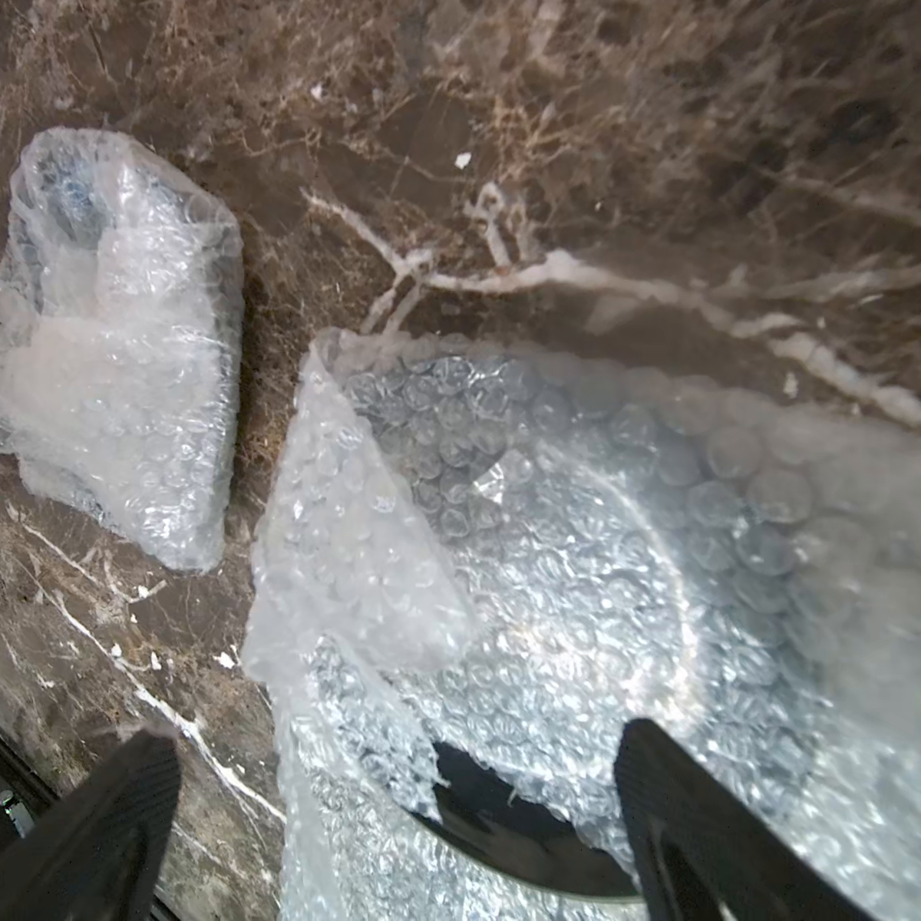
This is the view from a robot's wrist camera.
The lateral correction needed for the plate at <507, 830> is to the right.
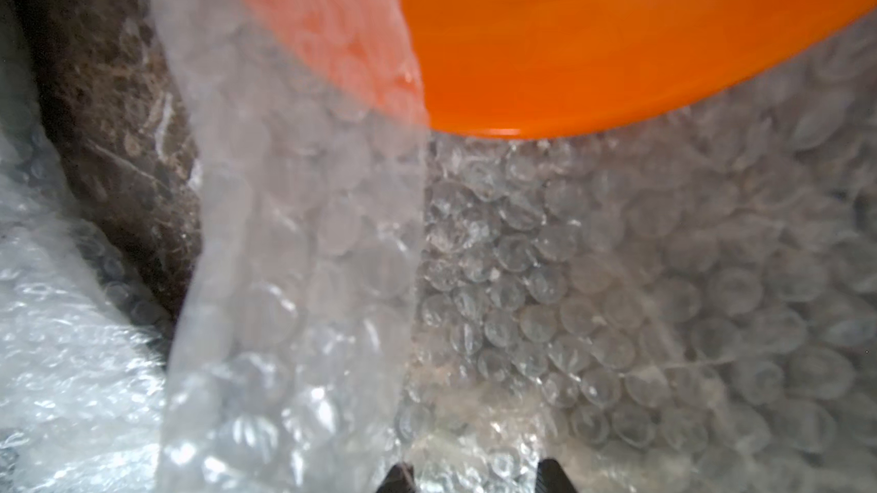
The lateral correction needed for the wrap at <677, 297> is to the right.
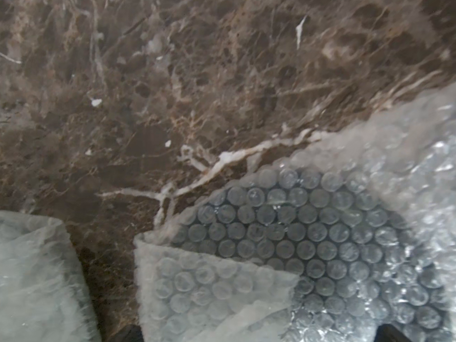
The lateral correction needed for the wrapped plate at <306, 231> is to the right.
